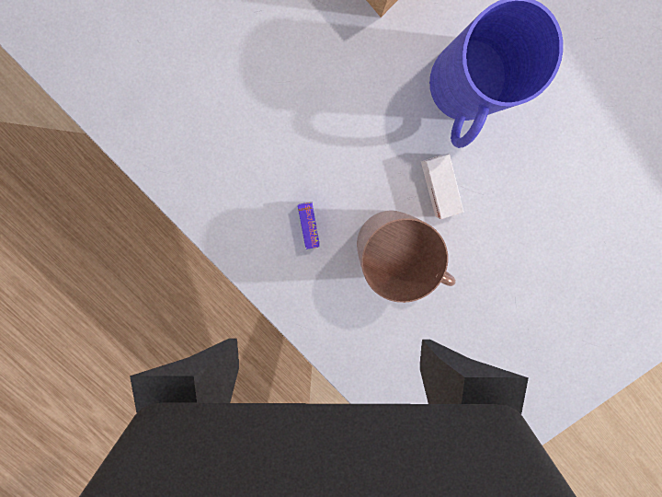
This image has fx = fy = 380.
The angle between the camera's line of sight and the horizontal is 78 degrees.
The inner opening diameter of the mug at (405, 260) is 0.084 meters.
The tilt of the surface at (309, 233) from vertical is 90 degrees.
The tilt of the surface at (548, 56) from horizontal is 90 degrees.
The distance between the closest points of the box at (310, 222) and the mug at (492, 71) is 0.165 meters.
